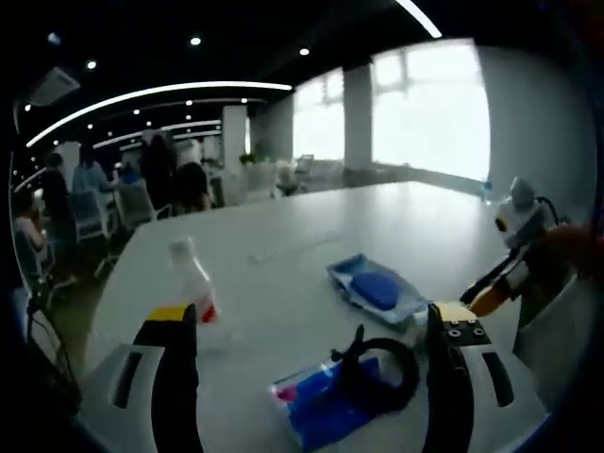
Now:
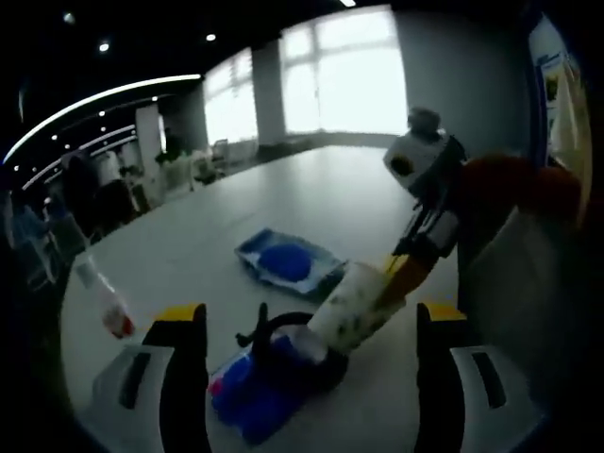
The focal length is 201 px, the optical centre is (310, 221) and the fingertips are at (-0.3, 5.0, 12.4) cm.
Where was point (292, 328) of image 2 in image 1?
[381, 352]
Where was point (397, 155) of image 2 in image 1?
[499, 216]
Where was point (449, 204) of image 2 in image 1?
[526, 257]
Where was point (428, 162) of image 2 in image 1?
[521, 225]
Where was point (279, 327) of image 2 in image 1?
[370, 349]
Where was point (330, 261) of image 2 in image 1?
[416, 298]
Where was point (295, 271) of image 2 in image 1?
[386, 301]
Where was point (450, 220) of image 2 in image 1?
[524, 269]
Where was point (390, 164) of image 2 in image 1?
[494, 222]
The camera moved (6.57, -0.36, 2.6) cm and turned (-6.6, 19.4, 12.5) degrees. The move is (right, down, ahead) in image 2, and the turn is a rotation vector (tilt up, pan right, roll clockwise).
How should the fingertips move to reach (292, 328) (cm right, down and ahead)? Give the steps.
Match in image 1: (381, 352)
Lens distortion: too large to triangulate
Estimated depth ≈ 23.4 cm
Right of the camera ≈ -2.3 cm
Down from the camera ≈ 13.9 cm
Offset = (right, down, depth) - fingertips = (-2.3, 13.9, 23.4) - (-0.3, 5.0, 12.4) = (-2.0, 8.9, 11.0) cm
Between the fingers? no
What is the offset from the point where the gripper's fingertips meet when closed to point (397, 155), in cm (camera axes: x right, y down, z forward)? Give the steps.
Match in image 1: (499, 216)
Lens distortion: too large to triangulate
Estimated depth ≈ 18.1 cm
Right of the camera ≈ 8.9 cm
Down from the camera ≈ -6.7 cm
Offset = (right, down, depth) - fingertips = (8.9, -6.7, 18.1) - (-0.3, 5.0, 12.4) = (9.2, -11.7, 5.7) cm
Between the fingers? no
